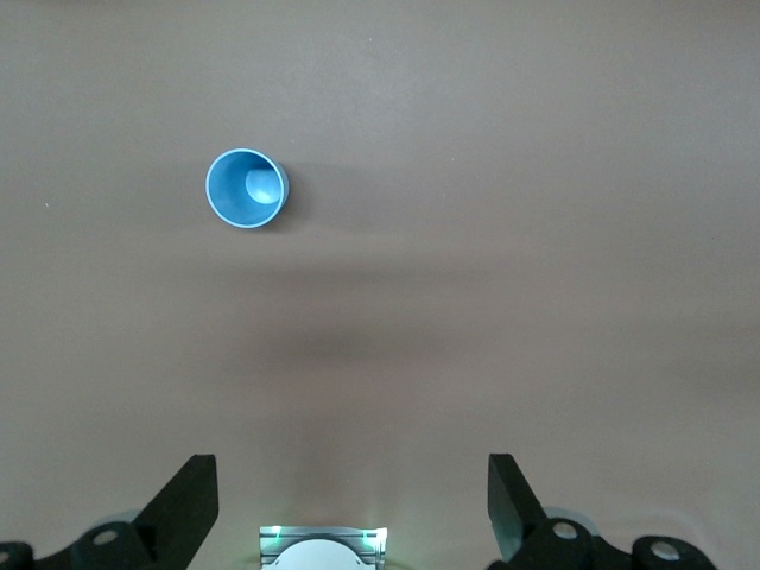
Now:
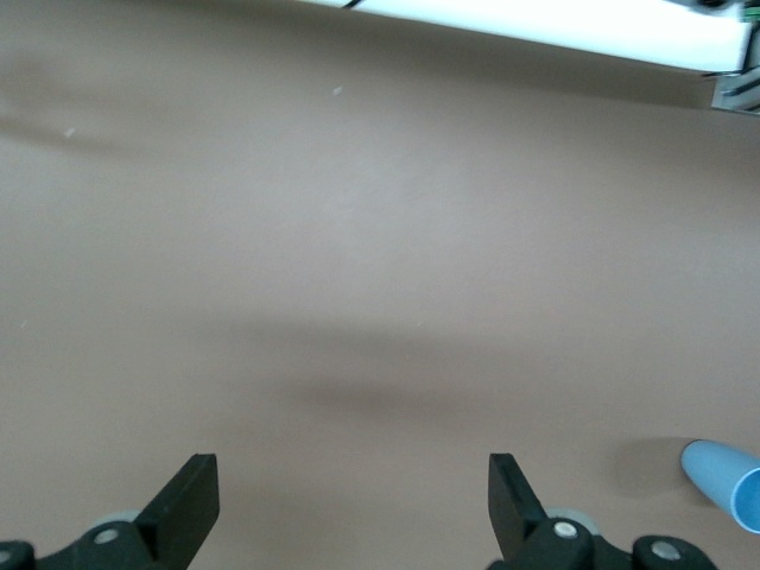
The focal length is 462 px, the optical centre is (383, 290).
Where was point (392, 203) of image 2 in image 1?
[414, 24]
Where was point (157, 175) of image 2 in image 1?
[152, 19]
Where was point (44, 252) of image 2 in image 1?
[48, 124]
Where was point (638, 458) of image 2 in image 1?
[677, 274]
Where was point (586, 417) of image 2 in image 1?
[626, 238]
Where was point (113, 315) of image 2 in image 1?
[136, 185]
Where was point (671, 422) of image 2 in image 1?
[711, 234]
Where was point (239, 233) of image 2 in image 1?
[253, 78]
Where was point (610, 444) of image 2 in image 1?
[650, 263]
